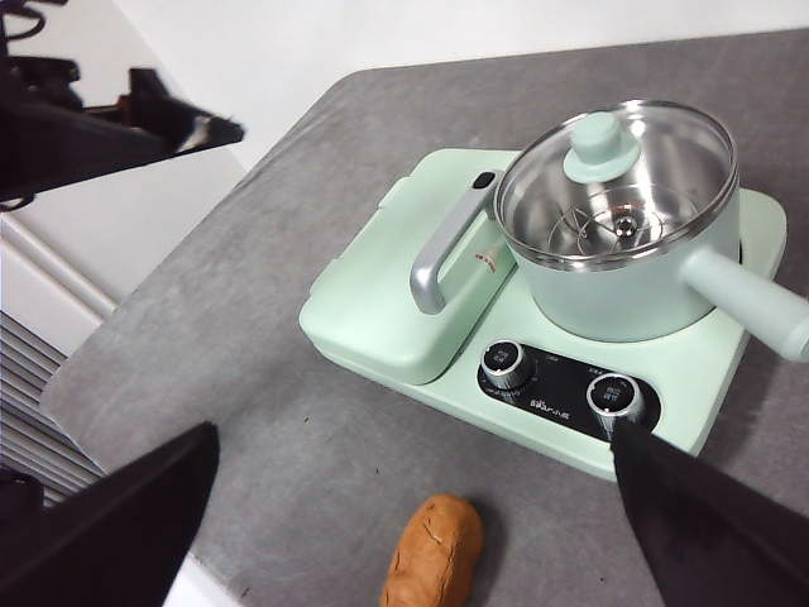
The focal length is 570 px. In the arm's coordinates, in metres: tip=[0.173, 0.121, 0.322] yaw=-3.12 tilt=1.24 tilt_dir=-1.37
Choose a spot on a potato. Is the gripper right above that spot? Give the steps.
Potato: at (431, 569)
Where the gripper would land: below the image
Offset right in the image ≈ -0.109 m
Offset up in the image ≈ 0.084 m
Image right, in the arm's axes = (cos(yaw), sin(yaw)) = (cos(-3.12), sin(-3.12)) = (-1.000, -0.022)
Image up, in the arm's axes = (-sin(yaw), cos(yaw)) = (0.022, -1.000)
Move = offset right · image right + offset up · image up = -0.109 · (-1.000, -0.022) + 0.084 · (0.022, -1.000) = (0.111, -0.082) m
Target = tip + move = (0.173, 0.121) + (0.111, -0.082) = (0.284, 0.039) m
Length of the move = √(0.111² + (-0.082)²) = 0.138 m
Lined up (within 0.02 m)? 0.138 ≥ 0.02, so no
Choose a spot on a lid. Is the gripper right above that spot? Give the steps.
Lid: at (630, 177)
Where the gripper would land: below the image
Offset right in the image ≈ 0.087 m
Offset up in the image ≈ 0.267 m
Image right, in the arm's axes = (cos(yaw), sin(yaw)) = (cos(-3.12), sin(-3.12)) = (-1.000, -0.022)
Image up, in the arm's axes = (-sin(yaw), cos(yaw)) = (0.022, -1.000)
Move = offset right · image right + offset up · image up = 0.087 · (-1.000, -0.022) + 0.267 · (0.022, -1.000) = (-0.081, -0.269) m
Target = tip + move = (0.173, 0.121) + (-0.081, -0.269) = (0.092, -0.148) m
Length of the move = √((-0.081)² + (-0.269)²) = 0.281 m
Lined up (within 0.02 m)? 0.281 ≥ 0.02, so no
